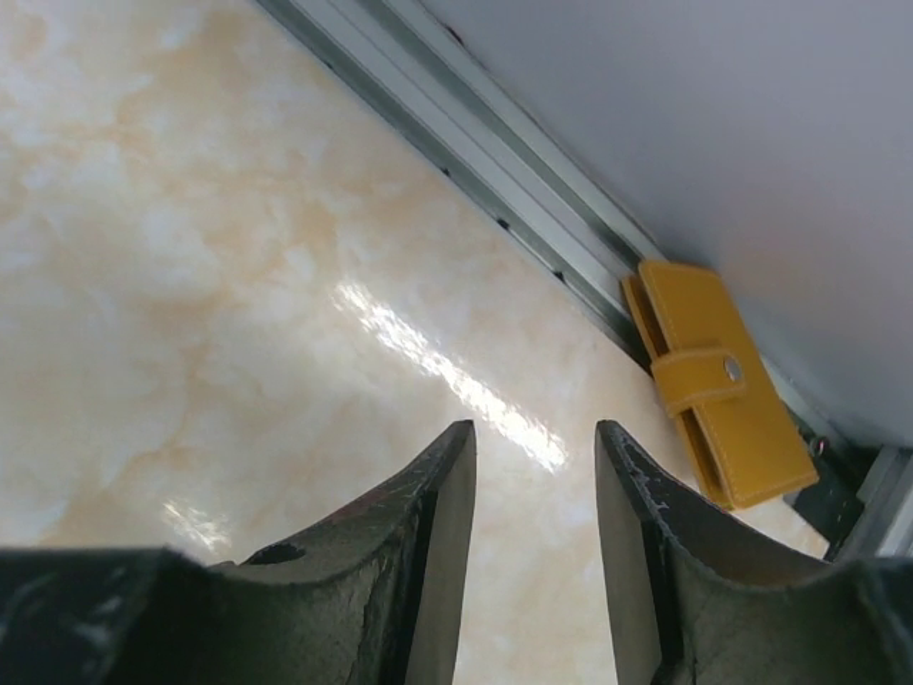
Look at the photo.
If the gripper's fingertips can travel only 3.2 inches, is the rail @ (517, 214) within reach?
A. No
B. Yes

A

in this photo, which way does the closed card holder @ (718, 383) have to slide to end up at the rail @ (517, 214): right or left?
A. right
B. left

B

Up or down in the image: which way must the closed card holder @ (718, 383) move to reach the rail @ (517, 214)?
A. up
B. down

A

